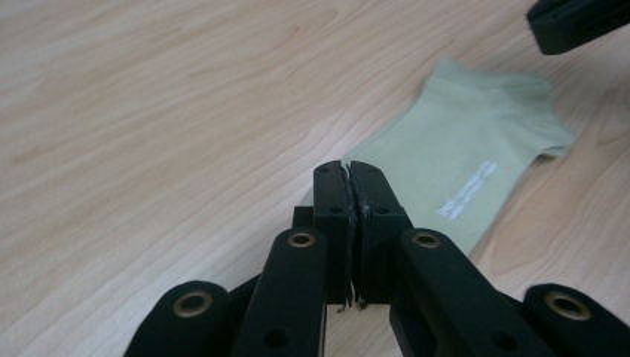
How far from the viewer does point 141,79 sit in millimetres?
228

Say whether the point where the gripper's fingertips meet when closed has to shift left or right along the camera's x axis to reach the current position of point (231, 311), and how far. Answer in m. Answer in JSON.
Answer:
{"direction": "left", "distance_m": 0.026}

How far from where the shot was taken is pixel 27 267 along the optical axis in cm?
15.5

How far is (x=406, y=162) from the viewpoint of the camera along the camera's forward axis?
0.597ft

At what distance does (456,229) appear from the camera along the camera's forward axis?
162 millimetres

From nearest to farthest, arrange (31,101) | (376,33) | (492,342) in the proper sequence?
(492,342) < (31,101) < (376,33)

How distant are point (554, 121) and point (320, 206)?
204 mm

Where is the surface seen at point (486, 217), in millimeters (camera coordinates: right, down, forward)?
(89, 21, 165)

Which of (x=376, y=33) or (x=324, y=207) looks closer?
(x=324, y=207)

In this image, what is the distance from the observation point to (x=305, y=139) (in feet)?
0.66

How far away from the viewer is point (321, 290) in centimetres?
6.0

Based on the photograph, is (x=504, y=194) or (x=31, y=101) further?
(x=31, y=101)

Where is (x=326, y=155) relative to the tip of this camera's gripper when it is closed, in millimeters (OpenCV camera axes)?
(-3, -20, 82)

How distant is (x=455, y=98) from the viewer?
204mm

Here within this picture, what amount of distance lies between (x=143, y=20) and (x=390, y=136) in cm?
23.0

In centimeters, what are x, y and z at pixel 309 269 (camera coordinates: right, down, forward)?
(-0.1, 1.9, 6.6)

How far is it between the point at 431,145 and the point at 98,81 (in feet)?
0.76

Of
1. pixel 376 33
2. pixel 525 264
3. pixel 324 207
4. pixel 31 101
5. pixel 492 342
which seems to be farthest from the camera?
pixel 376 33

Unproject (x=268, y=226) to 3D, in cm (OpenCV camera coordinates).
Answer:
(-2.4, 2.6, 16.9)

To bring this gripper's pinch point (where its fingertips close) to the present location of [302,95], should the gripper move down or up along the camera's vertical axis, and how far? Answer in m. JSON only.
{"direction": "up", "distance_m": 0.063}

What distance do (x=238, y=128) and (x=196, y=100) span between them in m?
0.04

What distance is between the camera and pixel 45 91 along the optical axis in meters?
0.22

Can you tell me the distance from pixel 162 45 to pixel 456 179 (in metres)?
0.23

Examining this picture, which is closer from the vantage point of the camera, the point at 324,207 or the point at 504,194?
the point at 324,207

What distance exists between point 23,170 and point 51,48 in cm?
11.8

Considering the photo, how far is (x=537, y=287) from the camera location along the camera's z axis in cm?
6.1

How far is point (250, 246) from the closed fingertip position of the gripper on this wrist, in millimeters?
72
